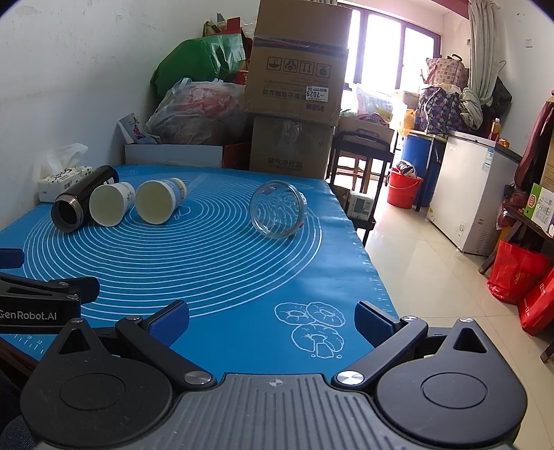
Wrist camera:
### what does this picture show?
a robot gripper over a blue table with several cups tipped on their sides in a cluttered room.

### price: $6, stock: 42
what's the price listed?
it's $6

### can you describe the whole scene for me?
a blue table with curved white lines has a few cup-like items lying on their sides, with a black gripper reaching in from the bottom. behind it are tall cardboard boxes and stuffed plastic bags. to the right there's a tiled floor with a red bucket, a white appliance-like cabinet and some hanging bags.

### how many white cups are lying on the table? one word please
two

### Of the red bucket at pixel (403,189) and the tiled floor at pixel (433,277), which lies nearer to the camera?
the tiled floor

